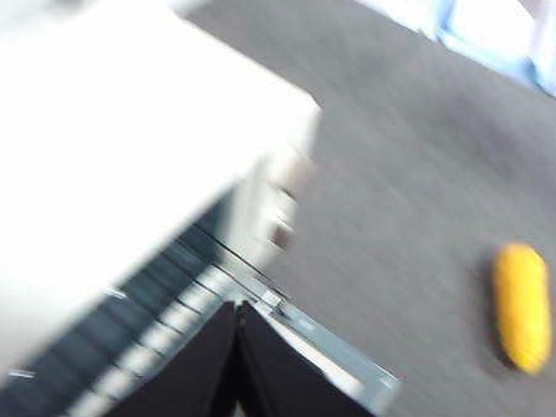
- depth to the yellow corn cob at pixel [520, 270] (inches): 22.2
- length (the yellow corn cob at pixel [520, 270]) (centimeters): 13.1
